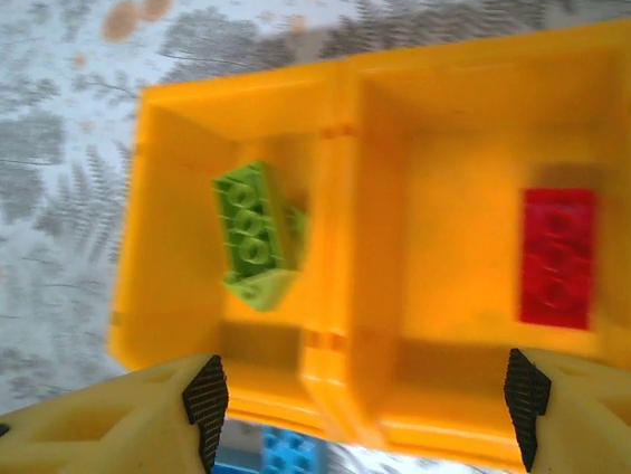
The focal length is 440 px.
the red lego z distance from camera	20.1 centimetres
